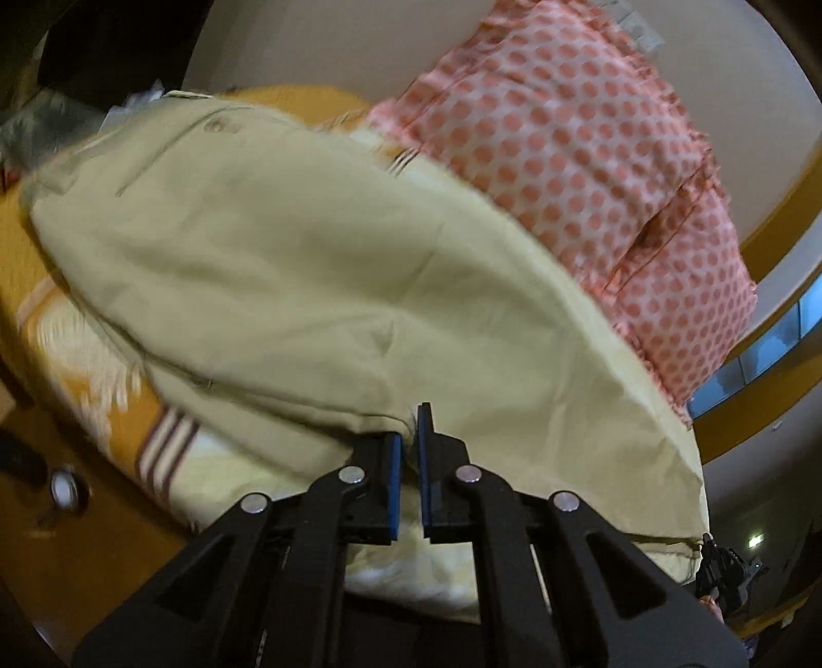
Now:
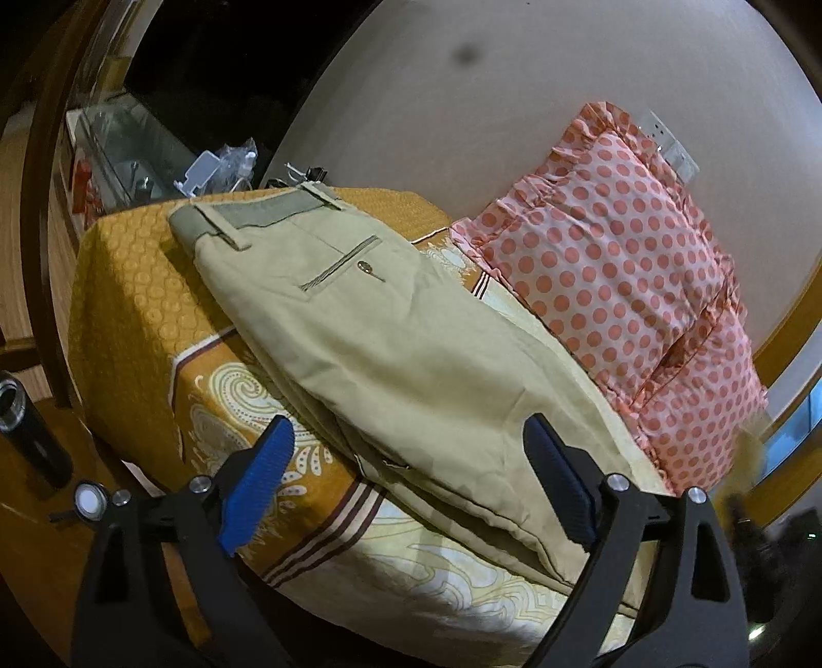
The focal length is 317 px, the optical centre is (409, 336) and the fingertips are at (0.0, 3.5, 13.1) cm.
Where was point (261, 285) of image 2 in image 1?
[74, 217]
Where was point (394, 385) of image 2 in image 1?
[216, 278]
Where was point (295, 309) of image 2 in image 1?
[99, 226]
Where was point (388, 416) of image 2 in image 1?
[192, 323]
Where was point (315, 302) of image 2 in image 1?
[124, 209]
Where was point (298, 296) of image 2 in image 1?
[109, 210]
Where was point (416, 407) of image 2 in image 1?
[246, 303]
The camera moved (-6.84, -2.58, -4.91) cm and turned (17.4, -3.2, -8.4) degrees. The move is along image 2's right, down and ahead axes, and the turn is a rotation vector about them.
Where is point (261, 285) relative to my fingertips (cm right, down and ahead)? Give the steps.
Match in image 1: (74, 217)
Lens distortion: too large to triangulate
Depth ≈ 14.9 cm
Right of the camera ≈ -7.6 cm
Down from the camera ≈ -2.6 cm
From the fingertips = (right, down, depth) − fingertips = (-7.6, -2.6, 14.9) − (0.0, 3.5, 13.1) = (-7.6, -6.1, 1.8) cm
Between the fingers? no
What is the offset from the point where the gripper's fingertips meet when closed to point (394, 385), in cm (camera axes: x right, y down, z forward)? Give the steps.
Match in image 1: (216, 278)
Lens distortion: too large to triangulate
Depth ≈ 16.7 cm
Right of the camera = (x − centre x) × depth ÷ focal length = (394 − 409) × 16.7 ÷ 317 = -0.8 cm
Down from the camera = (y − centre y) × depth ÷ focal length = (385 − 336) × 16.7 ÷ 317 = 2.6 cm
From the fingertips = (right, down, depth) − fingertips = (-0.8, 2.6, 16.7) − (0.0, 3.5, 13.1) = (-0.8, -0.9, 3.6) cm
Between the fingers? no
